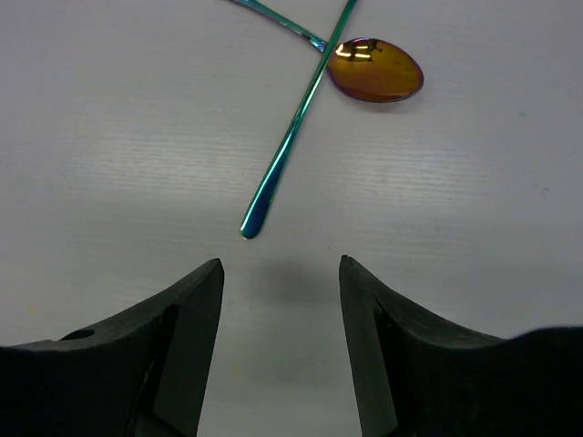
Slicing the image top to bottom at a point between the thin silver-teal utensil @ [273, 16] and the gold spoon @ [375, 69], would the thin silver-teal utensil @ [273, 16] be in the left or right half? Left
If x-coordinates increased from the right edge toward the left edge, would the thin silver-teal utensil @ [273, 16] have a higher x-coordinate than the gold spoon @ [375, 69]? Yes
